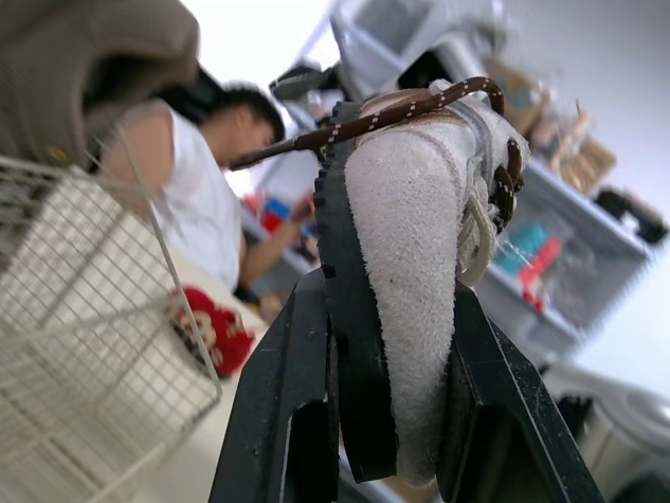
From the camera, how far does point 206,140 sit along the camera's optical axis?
111.5cm

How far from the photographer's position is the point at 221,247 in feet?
3.606

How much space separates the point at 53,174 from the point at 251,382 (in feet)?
0.710

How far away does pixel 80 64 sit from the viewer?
19.0 cm

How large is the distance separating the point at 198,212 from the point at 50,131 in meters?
0.835

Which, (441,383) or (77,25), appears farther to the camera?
(77,25)

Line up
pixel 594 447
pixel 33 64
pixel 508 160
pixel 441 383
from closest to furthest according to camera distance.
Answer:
pixel 441 383
pixel 508 160
pixel 33 64
pixel 594 447

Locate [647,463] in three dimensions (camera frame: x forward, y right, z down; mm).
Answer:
(234, 177, 120)

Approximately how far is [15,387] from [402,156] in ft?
1.191

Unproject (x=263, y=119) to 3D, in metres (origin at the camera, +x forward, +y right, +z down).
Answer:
(1.155, -0.201, -0.368)

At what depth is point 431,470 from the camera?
0.068m

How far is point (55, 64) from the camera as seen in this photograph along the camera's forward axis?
0.185 metres

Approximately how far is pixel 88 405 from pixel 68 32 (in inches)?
10.53

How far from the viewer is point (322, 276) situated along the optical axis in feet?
0.269

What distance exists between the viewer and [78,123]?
0.663ft

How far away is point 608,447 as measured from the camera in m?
0.248

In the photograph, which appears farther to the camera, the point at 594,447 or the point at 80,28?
the point at 594,447

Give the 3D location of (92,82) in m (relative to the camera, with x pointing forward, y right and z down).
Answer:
(0.215, -0.127, -0.088)

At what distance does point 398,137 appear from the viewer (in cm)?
7.4

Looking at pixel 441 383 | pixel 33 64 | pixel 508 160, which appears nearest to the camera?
pixel 441 383

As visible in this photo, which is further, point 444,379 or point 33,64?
point 33,64

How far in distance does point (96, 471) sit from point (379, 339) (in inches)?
12.91

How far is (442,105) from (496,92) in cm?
3.0
